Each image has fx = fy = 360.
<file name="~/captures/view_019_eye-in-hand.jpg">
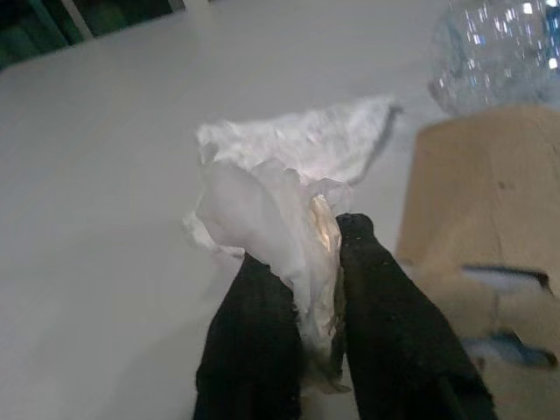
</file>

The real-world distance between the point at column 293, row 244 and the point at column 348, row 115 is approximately 5.3 inches.
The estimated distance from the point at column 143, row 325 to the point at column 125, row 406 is 1.1 inches.
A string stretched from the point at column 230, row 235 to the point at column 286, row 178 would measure 0.8 inches.
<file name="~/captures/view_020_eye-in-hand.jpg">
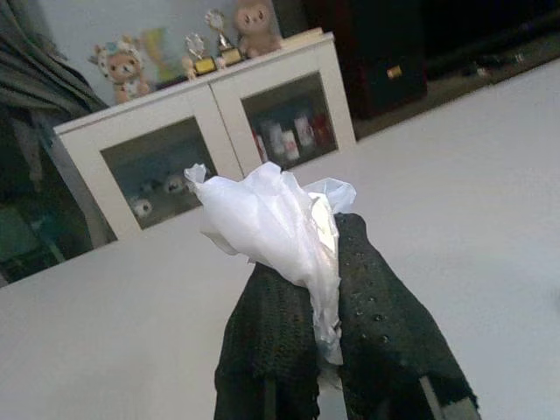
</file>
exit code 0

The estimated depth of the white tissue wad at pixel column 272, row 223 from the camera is 2.8 inches.
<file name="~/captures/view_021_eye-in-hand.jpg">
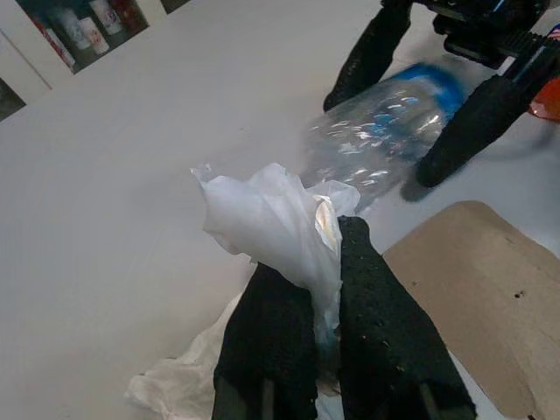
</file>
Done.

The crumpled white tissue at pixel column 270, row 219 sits 2.5 inches from the camera.
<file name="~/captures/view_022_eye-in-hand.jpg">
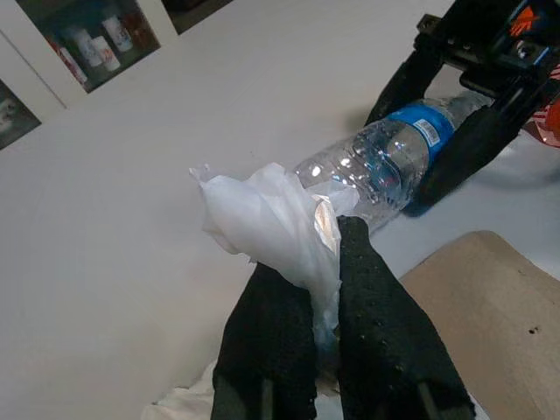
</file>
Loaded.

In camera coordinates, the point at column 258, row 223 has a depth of 2.5 inches.
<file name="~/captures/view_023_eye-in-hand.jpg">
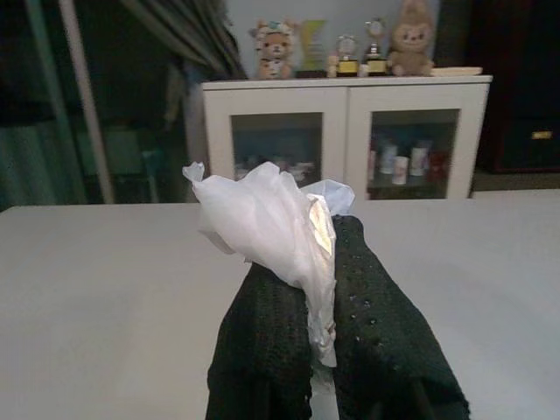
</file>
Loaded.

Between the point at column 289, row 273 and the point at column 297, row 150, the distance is 35.0 inches.
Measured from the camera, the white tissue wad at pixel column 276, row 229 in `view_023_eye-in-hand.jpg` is 2.7 inches away.
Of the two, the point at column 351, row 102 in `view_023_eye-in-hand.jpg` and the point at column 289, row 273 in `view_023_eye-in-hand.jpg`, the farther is the point at column 351, row 102 in `view_023_eye-in-hand.jpg`.
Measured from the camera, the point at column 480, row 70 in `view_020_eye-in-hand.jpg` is 47.2 inches away.
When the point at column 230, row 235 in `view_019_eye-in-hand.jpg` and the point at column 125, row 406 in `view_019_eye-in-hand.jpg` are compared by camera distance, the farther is the point at column 125, row 406 in `view_019_eye-in-hand.jpg`.
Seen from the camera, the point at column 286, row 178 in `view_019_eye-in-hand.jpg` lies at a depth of 3.2 inches.
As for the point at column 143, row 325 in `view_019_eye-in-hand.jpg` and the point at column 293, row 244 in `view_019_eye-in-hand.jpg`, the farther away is the point at column 143, row 325 in `view_019_eye-in-hand.jpg`.
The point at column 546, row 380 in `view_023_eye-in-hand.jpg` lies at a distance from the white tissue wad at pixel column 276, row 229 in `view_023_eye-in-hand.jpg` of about 11.3 inches.
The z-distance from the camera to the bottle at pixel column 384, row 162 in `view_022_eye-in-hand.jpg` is 7.3 inches.
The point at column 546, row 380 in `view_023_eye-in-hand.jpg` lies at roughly 9.9 inches from the camera.
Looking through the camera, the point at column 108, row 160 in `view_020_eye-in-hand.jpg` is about 32.7 inches away.
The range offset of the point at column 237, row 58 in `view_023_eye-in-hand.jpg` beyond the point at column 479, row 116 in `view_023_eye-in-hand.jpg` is 8.3 inches.
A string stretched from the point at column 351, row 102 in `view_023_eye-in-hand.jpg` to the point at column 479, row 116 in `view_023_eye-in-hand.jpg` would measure 13.0 inches.
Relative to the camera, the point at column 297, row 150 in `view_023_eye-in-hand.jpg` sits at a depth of 37.0 inches.
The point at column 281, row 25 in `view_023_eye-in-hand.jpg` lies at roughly 39.6 inches from the camera.
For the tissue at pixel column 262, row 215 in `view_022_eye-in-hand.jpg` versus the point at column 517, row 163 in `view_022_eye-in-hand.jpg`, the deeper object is the point at column 517, row 163 in `view_022_eye-in-hand.jpg`.
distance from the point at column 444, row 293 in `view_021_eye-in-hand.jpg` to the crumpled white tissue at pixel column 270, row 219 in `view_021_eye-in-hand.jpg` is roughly 5.1 inches
